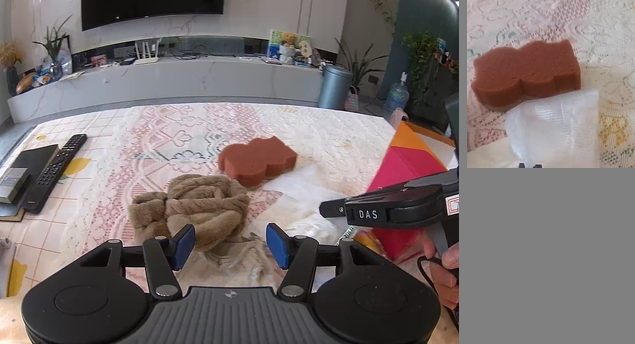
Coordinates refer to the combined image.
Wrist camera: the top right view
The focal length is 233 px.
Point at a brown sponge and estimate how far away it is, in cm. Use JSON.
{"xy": [527, 73], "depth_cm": 24.2}
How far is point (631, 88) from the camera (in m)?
0.255
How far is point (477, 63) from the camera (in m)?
0.264
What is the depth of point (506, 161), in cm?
20.6
